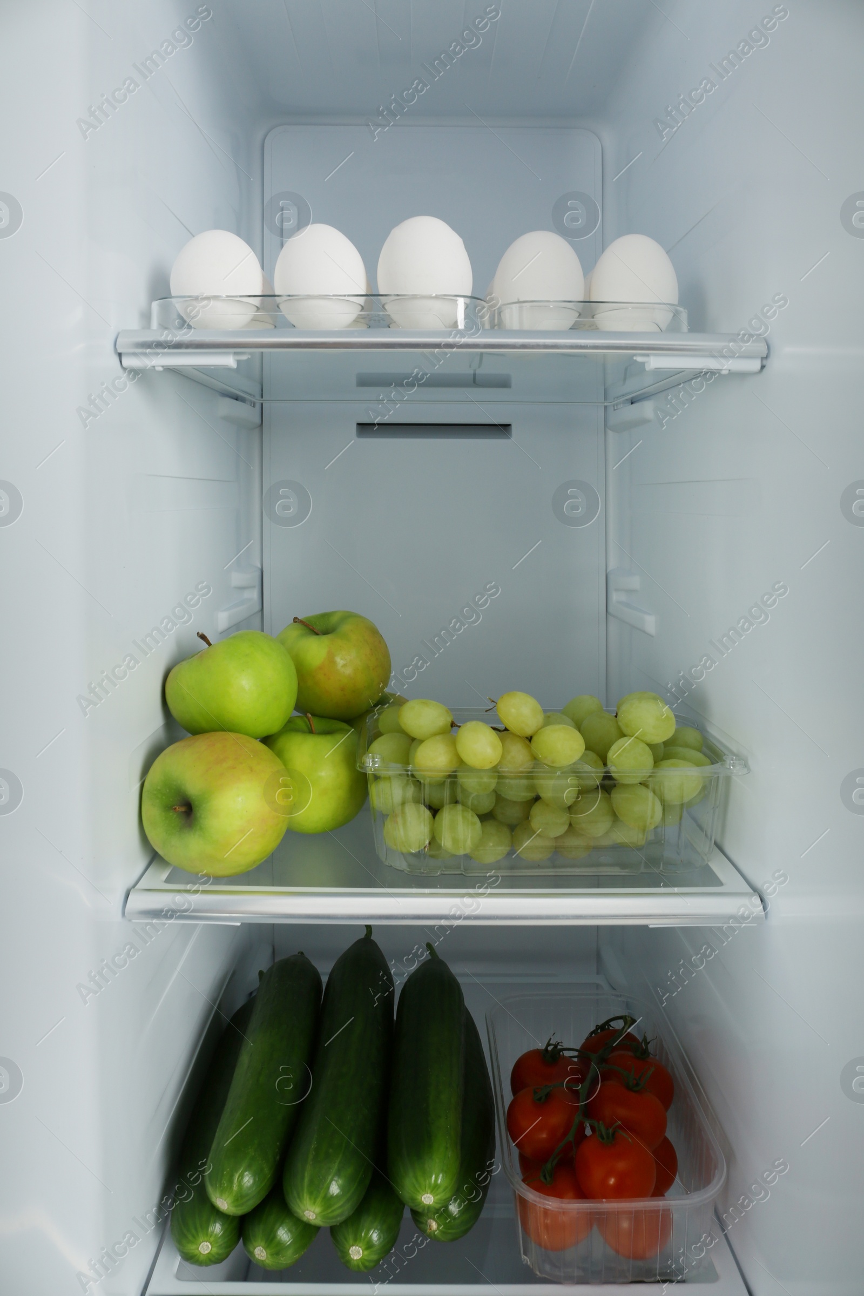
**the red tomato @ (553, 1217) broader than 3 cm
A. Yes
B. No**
A.

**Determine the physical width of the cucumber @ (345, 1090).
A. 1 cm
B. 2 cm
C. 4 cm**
C.

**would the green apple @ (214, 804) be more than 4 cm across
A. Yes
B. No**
A.

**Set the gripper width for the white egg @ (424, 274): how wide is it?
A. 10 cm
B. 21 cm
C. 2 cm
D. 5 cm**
D.

